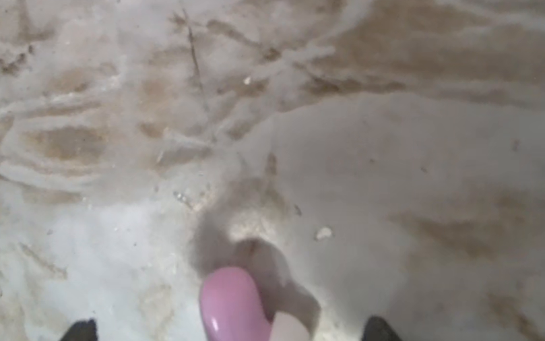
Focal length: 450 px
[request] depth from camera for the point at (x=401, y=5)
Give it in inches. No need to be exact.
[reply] 4 in.
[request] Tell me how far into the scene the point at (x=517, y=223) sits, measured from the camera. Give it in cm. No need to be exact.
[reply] 10 cm.
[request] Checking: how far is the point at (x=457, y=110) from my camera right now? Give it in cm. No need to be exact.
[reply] 9 cm.
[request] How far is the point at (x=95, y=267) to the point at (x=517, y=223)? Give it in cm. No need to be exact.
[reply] 10 cm.
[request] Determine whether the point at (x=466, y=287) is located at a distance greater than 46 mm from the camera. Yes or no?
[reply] Yes.
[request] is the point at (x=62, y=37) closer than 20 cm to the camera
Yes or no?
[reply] Yes.
